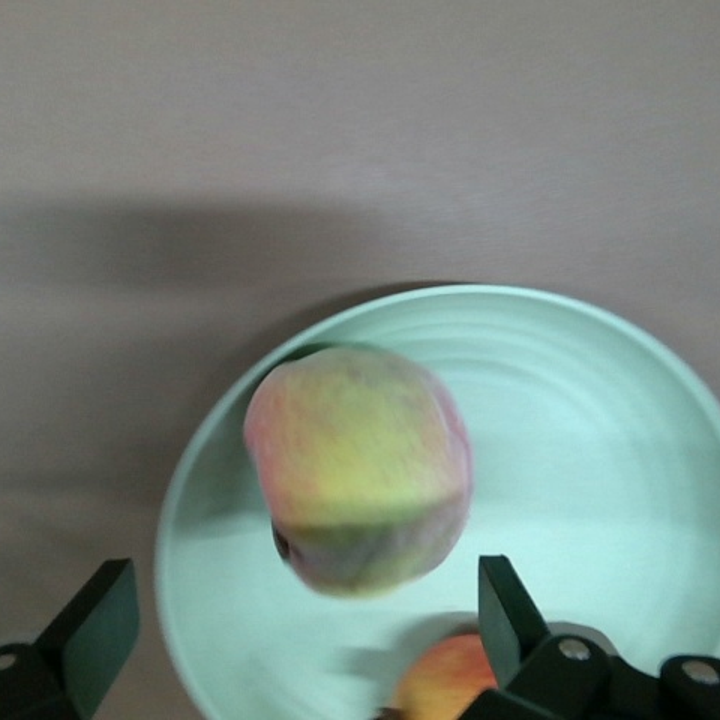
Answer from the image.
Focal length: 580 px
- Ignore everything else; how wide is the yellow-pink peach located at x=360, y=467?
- 67 mm or so.
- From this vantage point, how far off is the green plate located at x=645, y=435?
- The green plate located at x=645, y=435 sits about 228 mm away.
